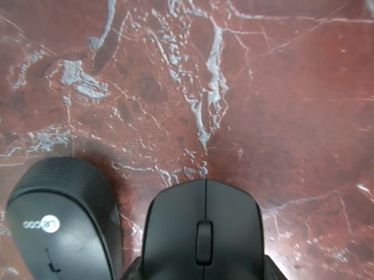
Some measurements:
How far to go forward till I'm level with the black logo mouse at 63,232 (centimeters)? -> 1.0 centimeters.
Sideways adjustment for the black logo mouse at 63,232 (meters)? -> Left 0.076 meters.
